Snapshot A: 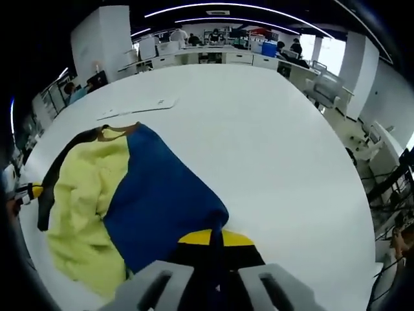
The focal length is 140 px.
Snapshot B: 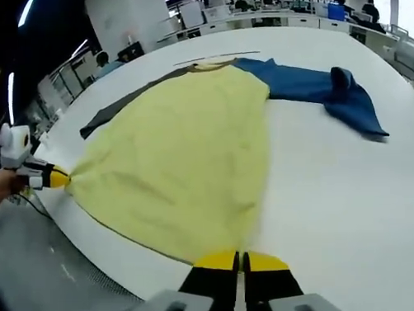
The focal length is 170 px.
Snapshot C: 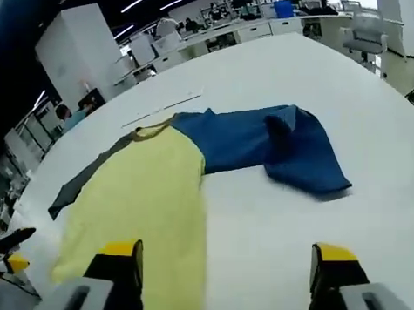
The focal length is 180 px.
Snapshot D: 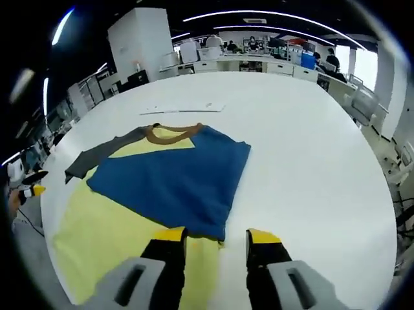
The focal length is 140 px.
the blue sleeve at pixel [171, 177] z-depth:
0.19 metres.
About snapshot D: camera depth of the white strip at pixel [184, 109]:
0.36 metres.
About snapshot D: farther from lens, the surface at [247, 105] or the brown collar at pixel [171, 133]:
The surface at [247, 105].
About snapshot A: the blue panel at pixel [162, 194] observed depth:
0.15 metres.
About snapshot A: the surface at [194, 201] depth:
0.14 metres.
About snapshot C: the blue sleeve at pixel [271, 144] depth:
0.24 metres.
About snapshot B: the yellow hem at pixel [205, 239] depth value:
0.13 metres.
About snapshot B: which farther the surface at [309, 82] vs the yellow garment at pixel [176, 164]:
The surface at [309, 82].
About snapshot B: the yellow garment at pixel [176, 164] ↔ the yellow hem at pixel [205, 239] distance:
0.10 metres.
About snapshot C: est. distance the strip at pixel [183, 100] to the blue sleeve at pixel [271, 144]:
0.33 metres.
